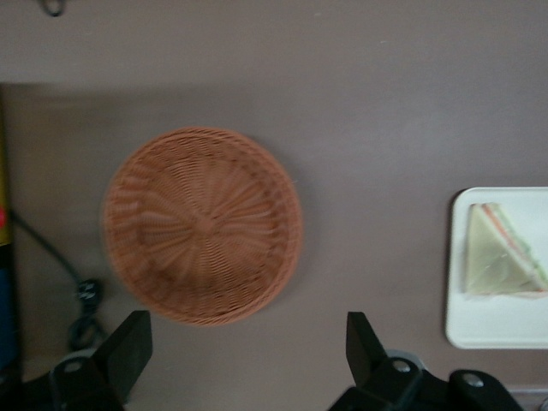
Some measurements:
Prompt: Is the width of the basket at [202, 222] over 10cm?
Response: yep

Prompt: To put the sandwich at [501, 265] where the basket at [202, 222] is, should it go right or left in the photo?
Response: left

